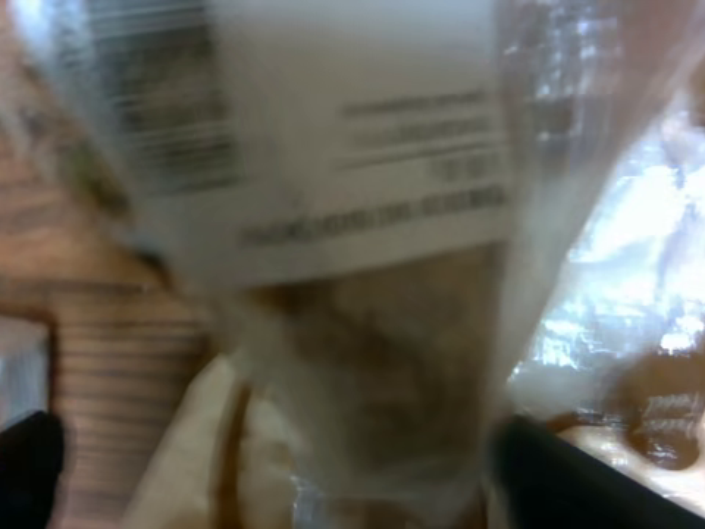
Along the gripper's pointing direction, the white printed label at (370, 185) lies ahead of the fingertips by 14 millimeters.
In the tool frame, the up-or-down offset from the tool line to the white printed label at (370, 185) is 48 millimeters up.
To grasp the white printed label at (370, 185), the jaws have to slide right.
